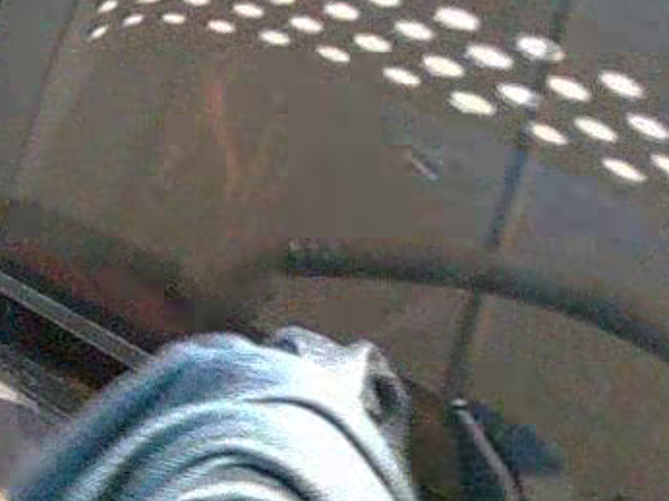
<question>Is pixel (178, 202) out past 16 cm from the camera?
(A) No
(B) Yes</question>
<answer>B</answer>
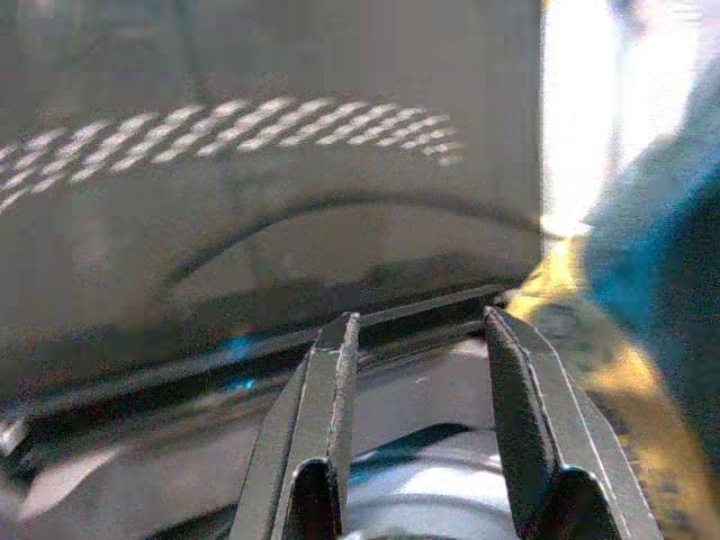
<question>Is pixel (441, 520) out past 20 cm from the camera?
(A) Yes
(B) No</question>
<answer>A</answer>
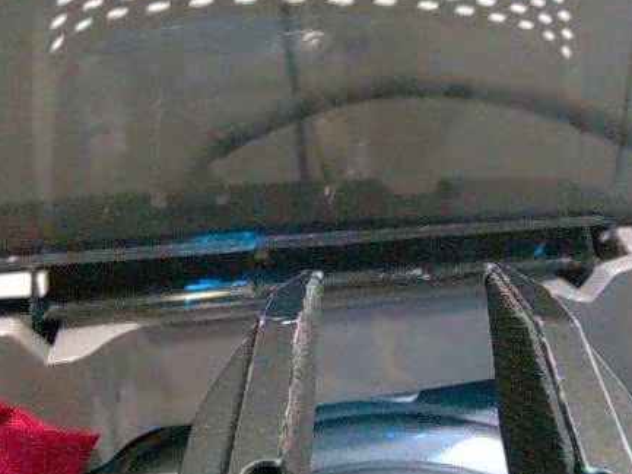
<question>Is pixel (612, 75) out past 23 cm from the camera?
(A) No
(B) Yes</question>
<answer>B</answer>
